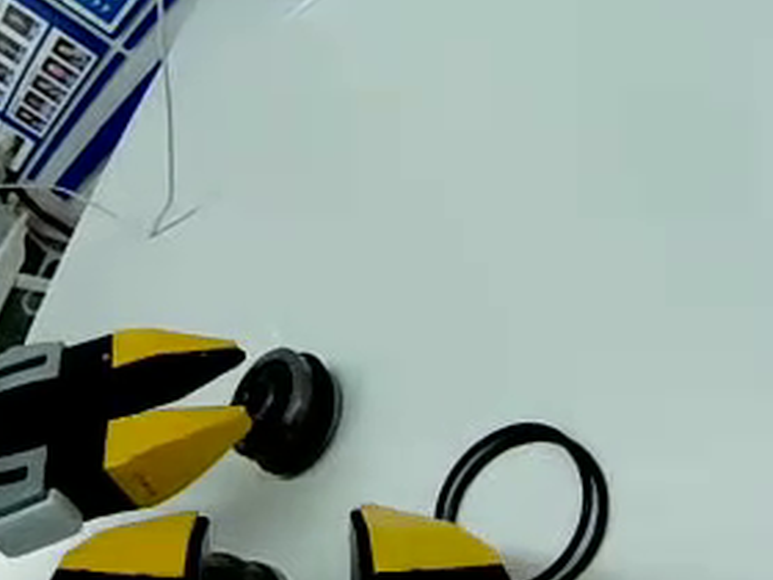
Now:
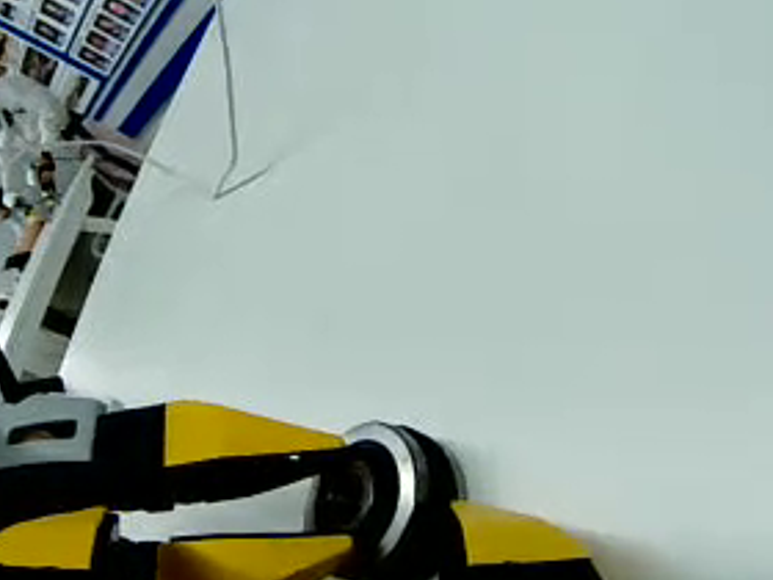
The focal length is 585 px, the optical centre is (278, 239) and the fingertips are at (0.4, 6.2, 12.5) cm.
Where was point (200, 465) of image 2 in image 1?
[138, 364]
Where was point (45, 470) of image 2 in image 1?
[22, 390]
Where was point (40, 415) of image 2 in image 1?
[15, 359]
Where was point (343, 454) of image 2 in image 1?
[254, 368]
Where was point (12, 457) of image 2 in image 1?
out of view
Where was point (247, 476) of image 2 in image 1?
[177, 380]
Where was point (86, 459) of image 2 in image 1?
[55, 376]
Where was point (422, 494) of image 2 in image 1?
[307, 403]
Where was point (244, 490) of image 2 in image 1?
[177, 395]
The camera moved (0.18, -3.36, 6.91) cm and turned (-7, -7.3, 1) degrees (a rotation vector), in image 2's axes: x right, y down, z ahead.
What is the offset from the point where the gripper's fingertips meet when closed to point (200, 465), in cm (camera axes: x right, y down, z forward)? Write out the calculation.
In image 1: (138, 364)
Lens distortion: small
Without the rotation = (138, 364) rotated by (7, 7.3, -1) degrees = (218, 291)
Shift in y = 291 - 465 = -174 px
Pixels from centre = 291 - 239 = 52 px
Depth = (focal length * move down - pixels from centre * move ahead) / shift = (585 * (-3.36) - 52 * 6.91) / (-174) = (-1965.6 - 359.32) / (-174) = -2324.92 / (-174) = 13.4 cm
Right of the camera ~ -1.9 cm
Down from the camera ~ 5.5 cm
Offset = (right, down, depth) - fingertips = (-1.9, 5.5, 13.4) - (0.4, 6.2, 12.5) = (-2.3, -0.7, 0.9) cm
If I closed now, would that point be between the fingertips? maybe
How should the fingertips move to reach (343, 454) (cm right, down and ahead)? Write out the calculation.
In image 1: (254, 368)
Lens distortion: small
Without the rotation = (254, 368) rotated by (7, 7.3, -1) degrees = (330, 295)
Shift in y = 295 - 454 = -159 px
Pixels from centre = 295 - 239 = 56 px
Depth = (focal length * move down - pixels from centre * move ahead) / shift = (585 * (-3.36) - 56 * 6.91) / (-159) = (-1965.6 - 386.96) / (-159) = -2352.56 / (-159) = 14.8 cm
Right of the camera ~ 1.7 cm
Down from the camera ~ 5.7 cm
Offset = (right, down, depth) - fingertips = (1.7, 5.7, 14.8) - (0.4, 6.2, 12.5) = (1.3, -0.5, 2.3) cm
If I closed now, would that point be between the fingertips? no
